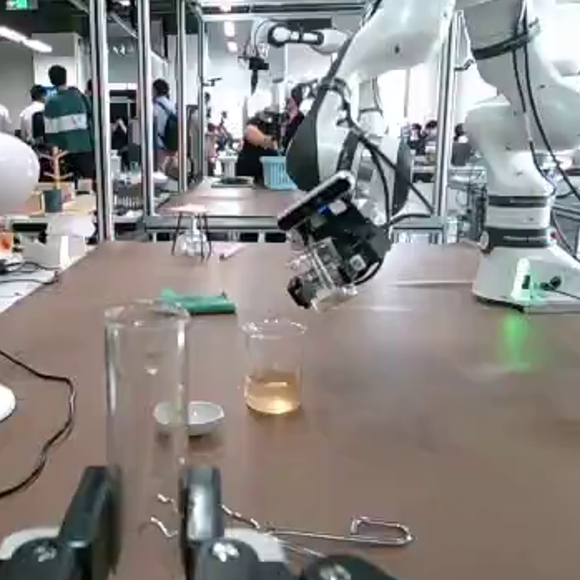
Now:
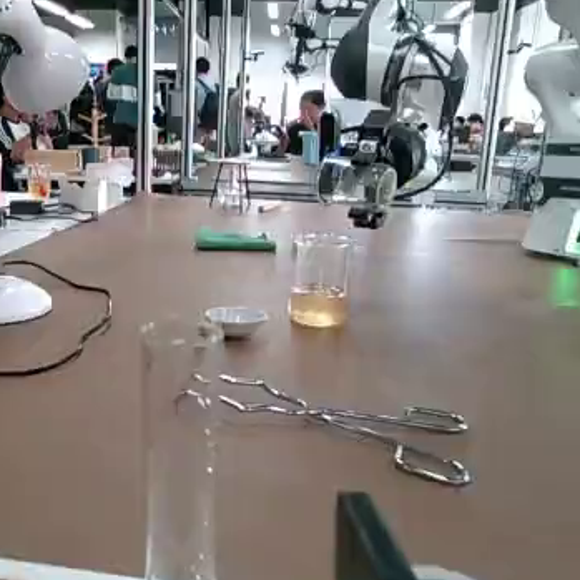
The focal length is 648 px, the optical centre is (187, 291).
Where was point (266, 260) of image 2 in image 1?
[227, 324]
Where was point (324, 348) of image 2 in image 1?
[281, 438]
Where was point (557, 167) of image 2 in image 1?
[500, 217]
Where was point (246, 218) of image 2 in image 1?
[208, 268]
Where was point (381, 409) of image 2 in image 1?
[331, 526]
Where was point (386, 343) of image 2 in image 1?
[339, 431]
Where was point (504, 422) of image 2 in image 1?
[446, 529]
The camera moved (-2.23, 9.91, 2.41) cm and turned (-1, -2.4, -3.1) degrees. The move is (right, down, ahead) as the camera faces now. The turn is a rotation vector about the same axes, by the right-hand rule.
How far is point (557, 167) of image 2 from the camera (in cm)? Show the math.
Same point in image 1: (500, 217)
Lens distortion: small
Without the rotation = (500, 217) rotated by (1, 2.4, 3.1) degrees = (539, 222)
Shift in y = 222 - 167 = 55 px
Pixels from centre = 222 - 291 = -69 px
Depth = (focal length * move down - pixels from centre * move ahead) / shift = (648 * 9.91 - (-69) * 2.41) / 55 = (6421.68 - (-166.29)) / 55 = 6587.97 / 55 = 119.8 cm
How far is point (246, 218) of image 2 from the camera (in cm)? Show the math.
Same point in image 1: (208, 268)
Lens distortion: small
Without the rotation = (208, 268) rotated by (1, 2.4, 3.1) degrees = (237, 259)
Shift in y = 259 - 218 = 41 px
Pixels from centre = 259 - 291 = -32 px
Depth = (focal length * move down - pixels from centre * move ahead) / shift = (648 * 9.91 - (-32) * 2.41) / 41 = (6421.68 - (-77.12)) / 41 = 6498.8 / 41 = 158.5 cm
